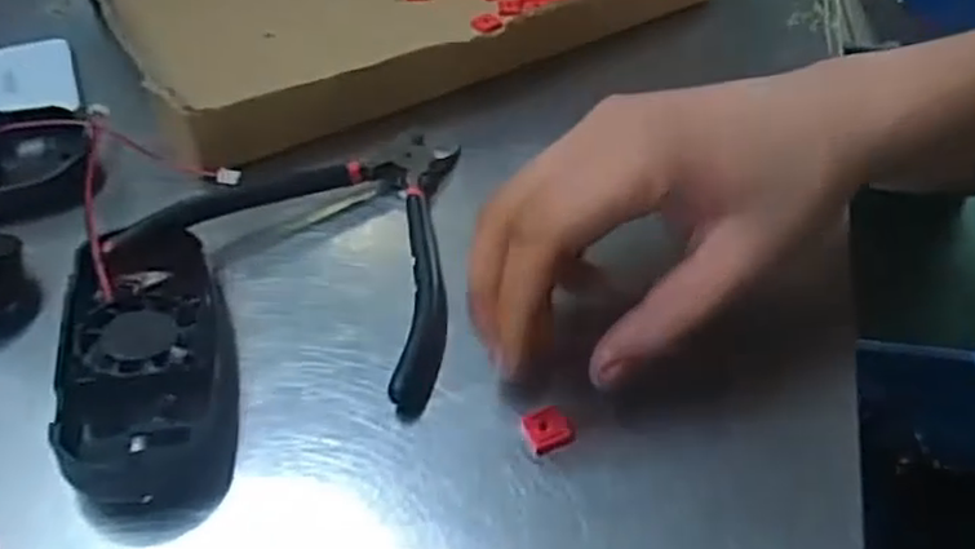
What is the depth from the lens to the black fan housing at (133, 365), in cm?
29.3
